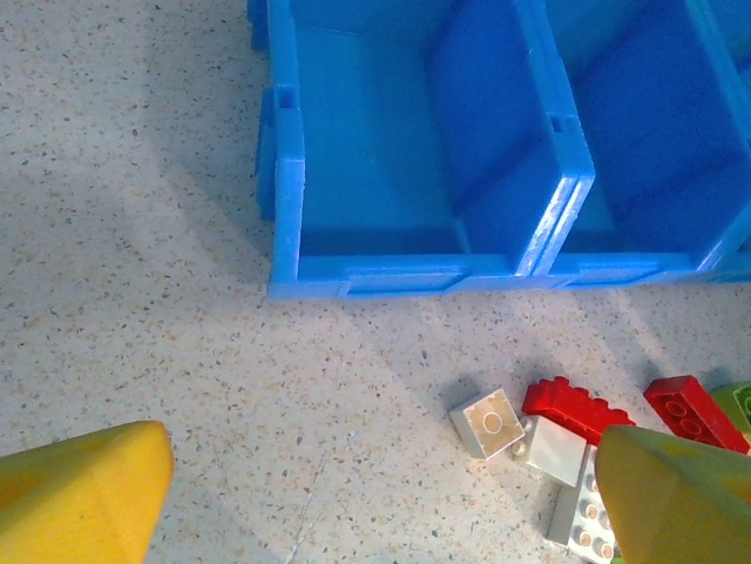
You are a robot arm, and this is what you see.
**Could you tell me the side and height adjustment to line the gripper up with the white lego seen at column 552, row 449?
(A) 10.9 cm to the right, then 15.4 cm down
(B) 10.9 cm to the right, then 15.4 cm up
(C) 10.9 cm to the left, then 15.4 cm down
(D) 10.9 cm to the left, then 15.4 cm up**
(A) 10.9 cm to the right, then 15.4 cm down

**find the forward offset of the white lego seen at column 552, row 449 from the fingertips along the gripper's pointing direction
(A) 14.4 cm
(B) 25.1 cm**
(A) 14.4 cm

**how far from the translucent blue plastic bin tray seen at column 424, row 161 are the gripper tips right now
(A) 13.2 cm
(B) 28.3 cm
(C) 60.8 cm**
(B) 28.3 cm

